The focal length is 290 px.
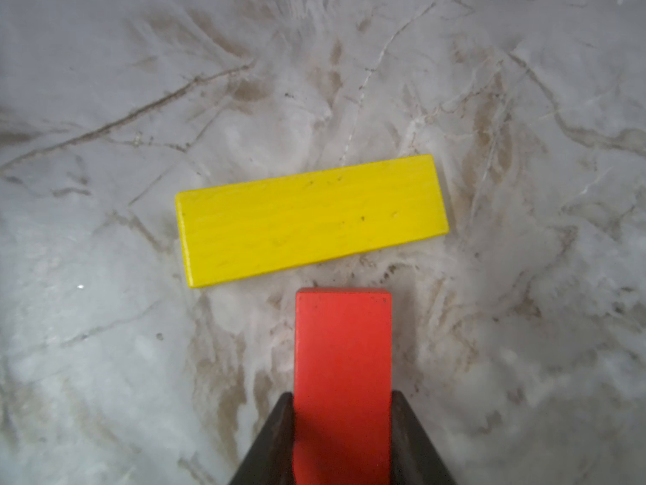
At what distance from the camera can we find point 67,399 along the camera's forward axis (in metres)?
0.10

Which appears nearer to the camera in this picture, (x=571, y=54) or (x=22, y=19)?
(x=22, y=19)

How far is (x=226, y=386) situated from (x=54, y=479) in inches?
2.09

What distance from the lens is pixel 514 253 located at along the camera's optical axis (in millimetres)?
117

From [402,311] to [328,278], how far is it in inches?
1.23

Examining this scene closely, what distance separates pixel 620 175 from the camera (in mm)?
128

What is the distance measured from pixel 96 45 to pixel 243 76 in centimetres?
5.2

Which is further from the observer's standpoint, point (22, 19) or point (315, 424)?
point (22, 19)

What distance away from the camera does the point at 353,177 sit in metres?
0.10

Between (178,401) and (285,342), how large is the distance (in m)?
0.04

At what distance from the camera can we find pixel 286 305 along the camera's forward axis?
0.10m

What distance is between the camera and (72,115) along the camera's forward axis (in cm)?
10.7

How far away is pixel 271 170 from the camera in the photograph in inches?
4.36

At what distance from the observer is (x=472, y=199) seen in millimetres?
118

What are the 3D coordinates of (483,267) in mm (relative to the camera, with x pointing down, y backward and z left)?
(10, -114, -67)

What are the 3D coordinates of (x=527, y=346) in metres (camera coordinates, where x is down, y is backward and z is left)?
(0.040, -0.112, -0.084)

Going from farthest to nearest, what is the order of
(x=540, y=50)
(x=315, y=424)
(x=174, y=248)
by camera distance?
(x=540, y=50)
(x=174, y=248)
(x=315, y=424)

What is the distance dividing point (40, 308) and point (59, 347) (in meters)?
0.01

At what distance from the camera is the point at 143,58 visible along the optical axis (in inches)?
4.40

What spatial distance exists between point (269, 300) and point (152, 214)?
4.9 centimetres

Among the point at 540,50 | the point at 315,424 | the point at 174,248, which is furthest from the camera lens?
the point at 540,50

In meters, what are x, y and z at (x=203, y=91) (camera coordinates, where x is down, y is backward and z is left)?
(-0.053, -0.112, 0.045)

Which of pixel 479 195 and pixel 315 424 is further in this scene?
pixel 479 195
